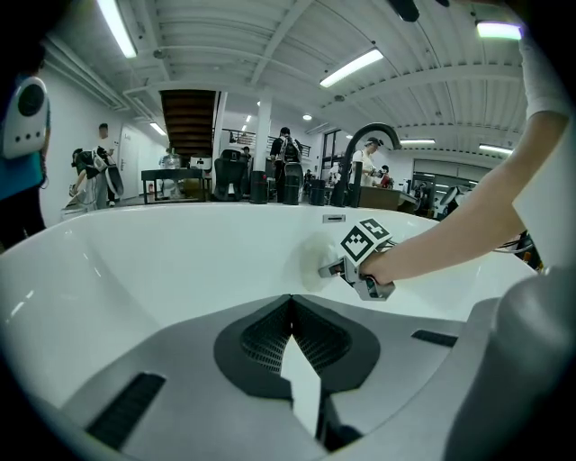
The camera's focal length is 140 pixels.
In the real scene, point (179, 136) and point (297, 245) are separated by 177.9 in, point to point.
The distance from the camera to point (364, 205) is 56.1 in.
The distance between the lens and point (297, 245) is 15.5 in.
